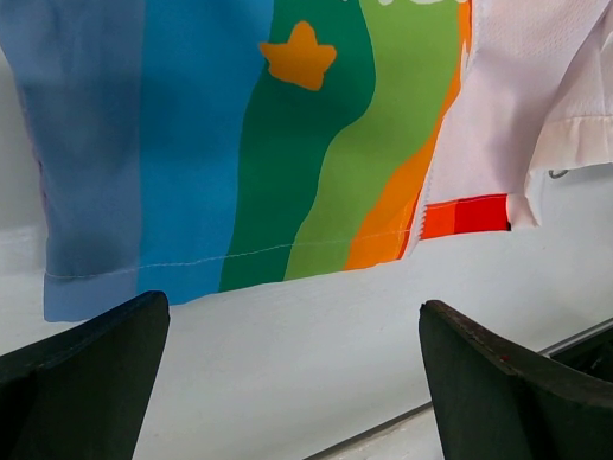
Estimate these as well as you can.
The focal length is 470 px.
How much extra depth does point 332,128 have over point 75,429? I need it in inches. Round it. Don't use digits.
three inches
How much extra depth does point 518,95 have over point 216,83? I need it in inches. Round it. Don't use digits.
three inches
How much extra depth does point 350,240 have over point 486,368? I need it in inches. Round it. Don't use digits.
five inches
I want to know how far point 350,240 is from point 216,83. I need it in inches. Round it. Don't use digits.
four inches
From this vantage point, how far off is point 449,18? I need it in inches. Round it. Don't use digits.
six inches
